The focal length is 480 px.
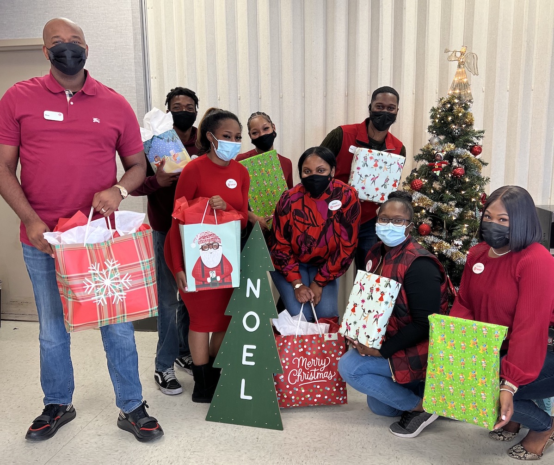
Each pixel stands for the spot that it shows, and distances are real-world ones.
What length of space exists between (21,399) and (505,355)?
2.55m

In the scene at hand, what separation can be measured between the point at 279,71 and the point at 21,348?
2844 mm

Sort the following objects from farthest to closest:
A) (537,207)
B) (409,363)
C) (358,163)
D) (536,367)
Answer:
(537,207), (358,163), (409,363), (536,367)

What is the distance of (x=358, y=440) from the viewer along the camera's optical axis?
231cm

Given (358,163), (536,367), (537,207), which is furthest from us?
(537,207)

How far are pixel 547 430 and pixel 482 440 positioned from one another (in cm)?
30

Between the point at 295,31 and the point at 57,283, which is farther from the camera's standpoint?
the point at 295,31

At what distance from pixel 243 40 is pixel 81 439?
2.96 meters

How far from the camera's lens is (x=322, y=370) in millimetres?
2535

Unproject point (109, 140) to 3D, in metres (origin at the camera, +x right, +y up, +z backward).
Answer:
(-0.76, 0.42, -2.18)

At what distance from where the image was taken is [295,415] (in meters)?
2.55

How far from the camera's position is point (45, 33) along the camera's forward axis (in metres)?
2.02

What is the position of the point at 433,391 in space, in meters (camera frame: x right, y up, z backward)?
(0.65, -0.66, -2.00)

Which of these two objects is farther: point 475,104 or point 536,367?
point 475,104

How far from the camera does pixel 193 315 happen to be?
2580 mm

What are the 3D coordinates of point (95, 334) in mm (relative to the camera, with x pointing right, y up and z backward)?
(-1410, -794, -3734)

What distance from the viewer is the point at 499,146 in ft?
12.2

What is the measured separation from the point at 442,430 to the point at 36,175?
2242 mm

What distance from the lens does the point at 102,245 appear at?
2002mm

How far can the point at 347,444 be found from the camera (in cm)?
228

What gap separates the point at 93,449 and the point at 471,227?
8.31 feet

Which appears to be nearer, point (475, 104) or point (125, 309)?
point (125, 309)

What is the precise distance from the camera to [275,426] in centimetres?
240
